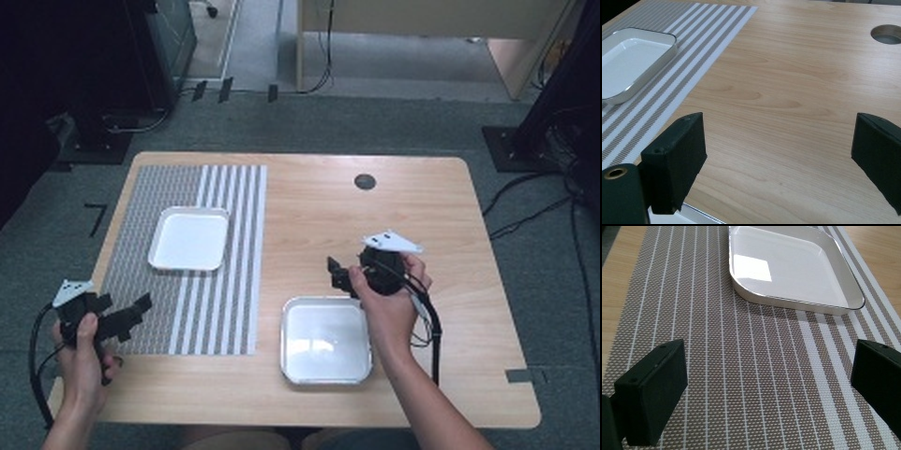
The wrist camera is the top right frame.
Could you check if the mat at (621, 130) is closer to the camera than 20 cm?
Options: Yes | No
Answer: No
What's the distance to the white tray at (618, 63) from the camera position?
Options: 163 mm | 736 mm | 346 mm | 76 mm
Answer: 346 mm
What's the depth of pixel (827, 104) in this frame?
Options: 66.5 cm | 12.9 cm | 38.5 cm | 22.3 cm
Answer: 22.3 cm
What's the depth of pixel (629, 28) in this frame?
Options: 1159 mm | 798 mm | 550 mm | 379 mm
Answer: 379 mm
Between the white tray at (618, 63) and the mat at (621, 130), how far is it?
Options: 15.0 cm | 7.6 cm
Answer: 15.0 cm
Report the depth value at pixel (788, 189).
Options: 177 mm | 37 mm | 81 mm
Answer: 177 mm
